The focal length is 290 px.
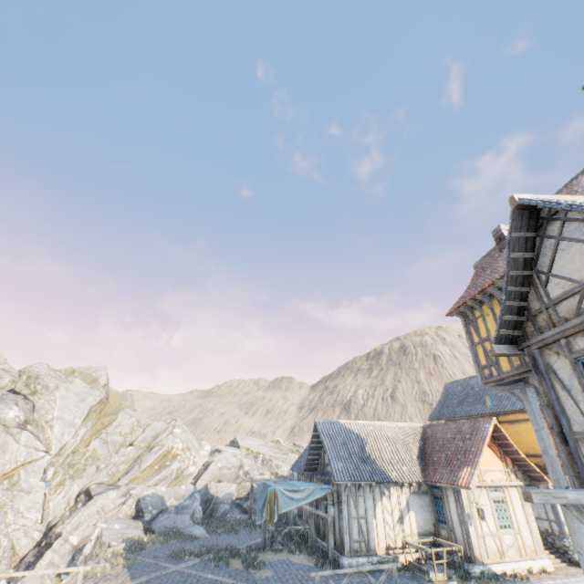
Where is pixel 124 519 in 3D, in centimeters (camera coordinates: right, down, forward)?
(-1064, 1446, 1855)

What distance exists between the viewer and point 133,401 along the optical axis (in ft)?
116

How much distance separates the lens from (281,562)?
46.0 ft

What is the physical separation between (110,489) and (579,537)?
2635 cm

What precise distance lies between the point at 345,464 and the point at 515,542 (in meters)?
8.29

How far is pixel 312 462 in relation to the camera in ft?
61.0

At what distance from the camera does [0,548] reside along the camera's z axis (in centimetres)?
1784

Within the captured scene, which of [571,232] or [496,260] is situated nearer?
[571,232]

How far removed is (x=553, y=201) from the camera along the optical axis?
233 inches

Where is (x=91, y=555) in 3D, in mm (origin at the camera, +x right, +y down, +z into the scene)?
(-10418, 13692, 15188)

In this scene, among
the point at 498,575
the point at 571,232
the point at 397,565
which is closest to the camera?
the point at 571,232

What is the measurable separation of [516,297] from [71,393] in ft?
110

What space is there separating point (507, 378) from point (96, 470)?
29.6 m

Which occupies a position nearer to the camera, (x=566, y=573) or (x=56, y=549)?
(x=566, y=573)

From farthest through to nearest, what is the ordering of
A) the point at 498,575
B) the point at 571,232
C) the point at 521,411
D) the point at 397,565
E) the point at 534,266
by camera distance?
the point at 521,411 > the point at 498,575 > the point at 397,565 > the point at 534,266 > the point at 571,232

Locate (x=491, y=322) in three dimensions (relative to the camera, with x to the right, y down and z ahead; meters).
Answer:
(7.27, 1.11, 10.65)

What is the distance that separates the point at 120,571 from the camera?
12.8 meters

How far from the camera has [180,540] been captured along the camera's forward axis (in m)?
16.7

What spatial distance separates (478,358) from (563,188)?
6719mm

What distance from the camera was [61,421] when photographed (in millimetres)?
24172

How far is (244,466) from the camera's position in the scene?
28203mm

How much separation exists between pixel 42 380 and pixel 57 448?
23.2ft

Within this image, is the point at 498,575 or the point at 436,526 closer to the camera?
the point at 498,575
